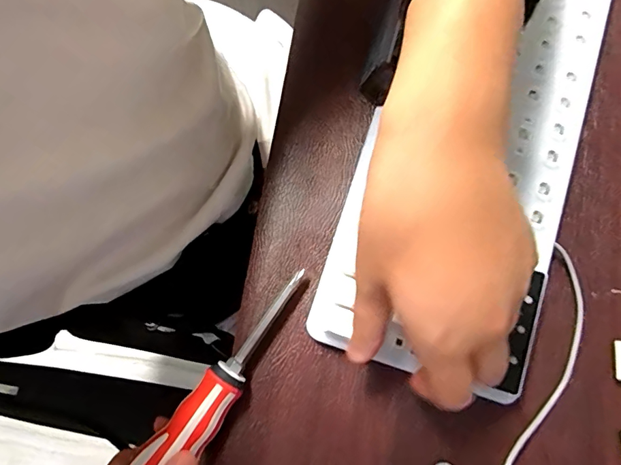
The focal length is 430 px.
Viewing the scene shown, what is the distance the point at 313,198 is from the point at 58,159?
5.97 inches

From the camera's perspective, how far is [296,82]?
0.320m

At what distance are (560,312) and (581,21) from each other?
0.197m

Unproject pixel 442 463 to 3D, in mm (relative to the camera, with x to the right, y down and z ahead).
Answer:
(78, 137, 256)

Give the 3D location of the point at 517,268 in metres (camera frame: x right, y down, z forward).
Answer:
(0.090, 0.015, 0.188)

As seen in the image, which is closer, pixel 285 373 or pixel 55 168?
pixel 55 168

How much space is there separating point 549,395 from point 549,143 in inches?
6.21

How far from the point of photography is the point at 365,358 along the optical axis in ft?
0.746

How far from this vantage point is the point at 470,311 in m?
0.178

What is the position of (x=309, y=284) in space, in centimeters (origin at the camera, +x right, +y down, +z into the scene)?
(-0.1, 3.4, 28.3)

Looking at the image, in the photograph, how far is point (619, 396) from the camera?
0.854 feet

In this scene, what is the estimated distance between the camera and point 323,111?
1.016ft

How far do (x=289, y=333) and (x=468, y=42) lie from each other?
19.1 centimetres

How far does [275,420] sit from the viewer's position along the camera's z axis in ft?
0.859

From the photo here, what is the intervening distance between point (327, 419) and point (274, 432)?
0.033 metres

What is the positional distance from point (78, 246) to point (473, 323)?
9.09 inches

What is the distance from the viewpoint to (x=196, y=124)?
0.322 metres

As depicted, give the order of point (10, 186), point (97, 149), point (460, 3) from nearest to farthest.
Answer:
1. point (460, 3)
2. point (10, 186)
3. point (97, 149)

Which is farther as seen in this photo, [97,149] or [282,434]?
[282,434]

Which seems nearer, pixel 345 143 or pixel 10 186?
pixel 10 186

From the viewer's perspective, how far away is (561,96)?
0.284 metres

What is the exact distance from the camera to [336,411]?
26.5 centimetres

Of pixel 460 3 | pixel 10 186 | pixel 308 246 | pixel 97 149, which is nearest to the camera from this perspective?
pixel 460 3
